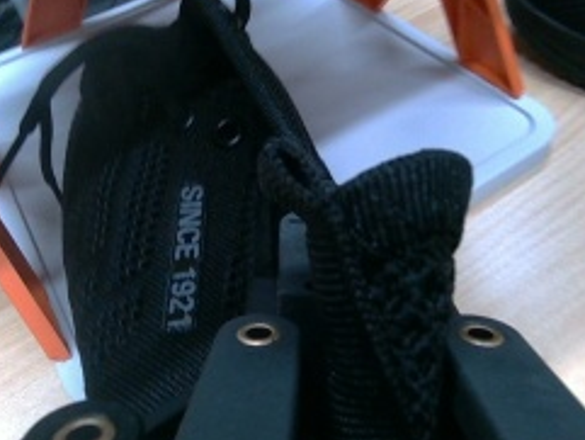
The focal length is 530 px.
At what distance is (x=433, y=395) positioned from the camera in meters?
0.073

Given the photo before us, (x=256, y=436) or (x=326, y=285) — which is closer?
(x=256, y=436)

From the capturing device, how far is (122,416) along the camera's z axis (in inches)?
2.50

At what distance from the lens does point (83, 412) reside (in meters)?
0.064

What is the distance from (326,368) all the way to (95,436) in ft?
0.109

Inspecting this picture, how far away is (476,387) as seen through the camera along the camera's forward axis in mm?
67

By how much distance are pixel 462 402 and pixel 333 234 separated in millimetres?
29

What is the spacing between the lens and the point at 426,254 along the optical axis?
0.079 m

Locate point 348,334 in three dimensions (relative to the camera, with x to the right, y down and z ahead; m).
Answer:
(0.008, 0.017, 0.077)

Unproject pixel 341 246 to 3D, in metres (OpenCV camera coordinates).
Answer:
(0.007, 0.004, 0.077)

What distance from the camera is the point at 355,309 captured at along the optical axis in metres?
0.076

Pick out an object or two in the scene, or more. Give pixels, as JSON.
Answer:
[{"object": "black knit shoe", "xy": [173, 222]}]

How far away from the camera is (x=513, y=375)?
6.9cm

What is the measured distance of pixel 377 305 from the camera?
0.076 m

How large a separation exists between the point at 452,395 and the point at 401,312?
1.3 cm

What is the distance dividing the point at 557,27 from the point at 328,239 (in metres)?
0.293
